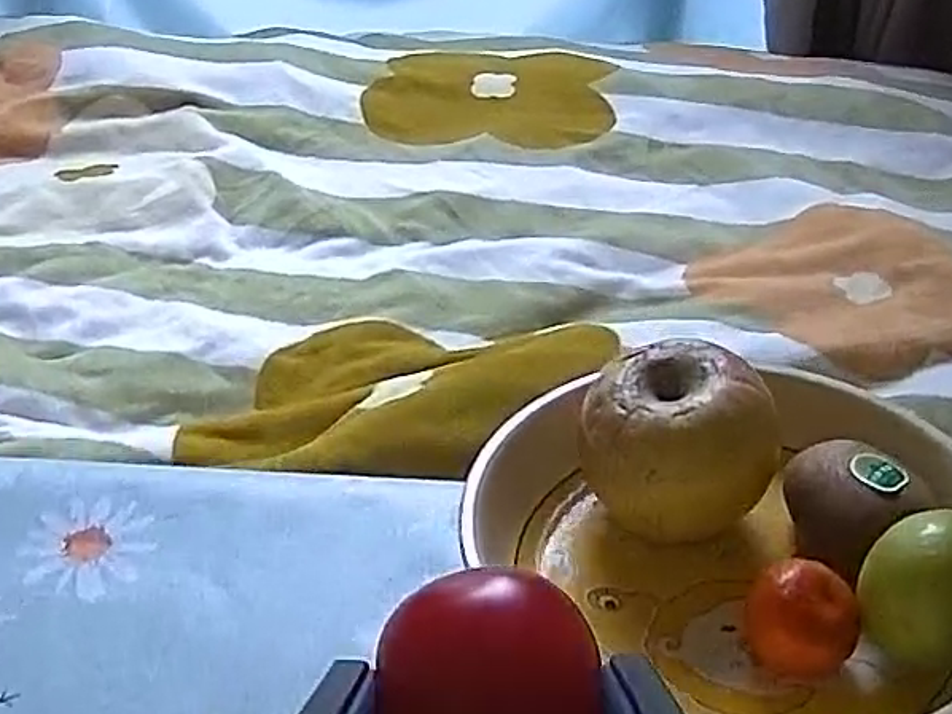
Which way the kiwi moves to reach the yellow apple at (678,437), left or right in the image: left.
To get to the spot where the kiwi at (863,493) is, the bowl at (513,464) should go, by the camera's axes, 123mm to the right, 9mm down and 32mm back.
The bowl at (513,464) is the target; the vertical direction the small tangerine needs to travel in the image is up.
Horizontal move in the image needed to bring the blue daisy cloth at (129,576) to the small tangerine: right.
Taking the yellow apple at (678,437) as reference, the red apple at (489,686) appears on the left side in the photo.
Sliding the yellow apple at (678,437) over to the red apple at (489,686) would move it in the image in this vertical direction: down.
